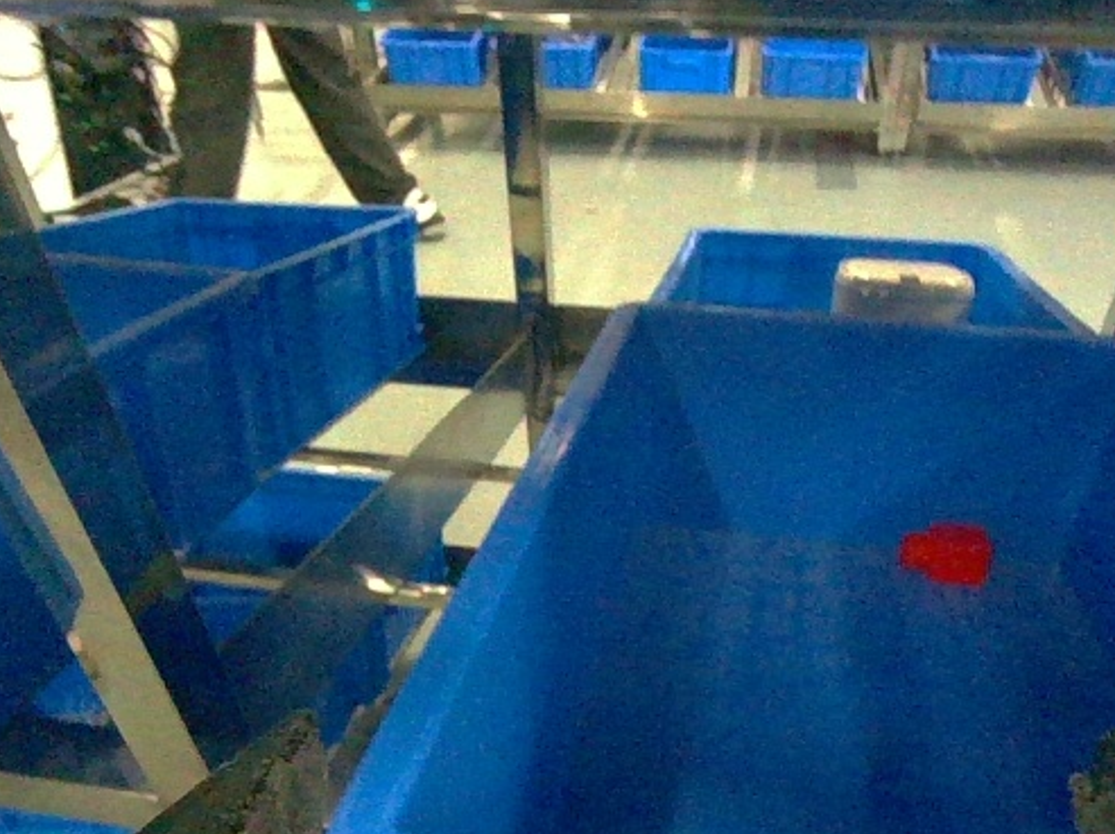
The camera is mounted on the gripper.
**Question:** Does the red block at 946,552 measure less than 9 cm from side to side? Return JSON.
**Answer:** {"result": true}

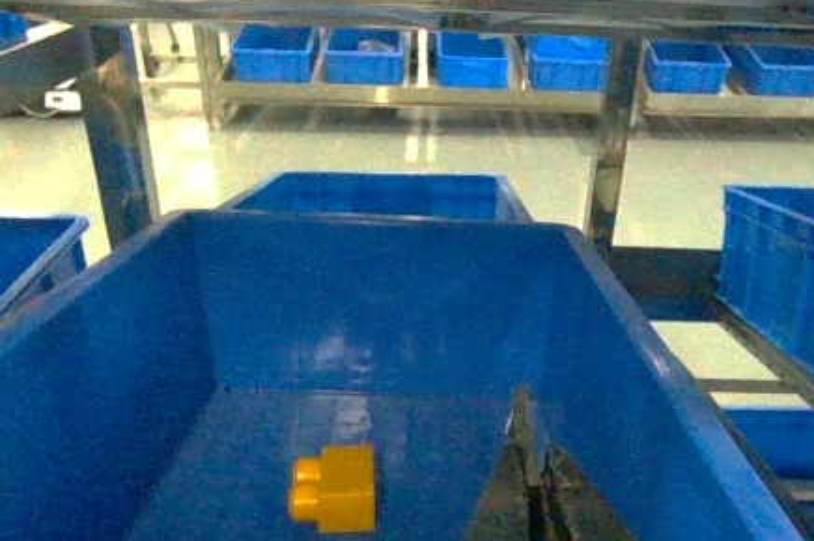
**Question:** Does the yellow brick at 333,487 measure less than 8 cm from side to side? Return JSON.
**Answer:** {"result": true}

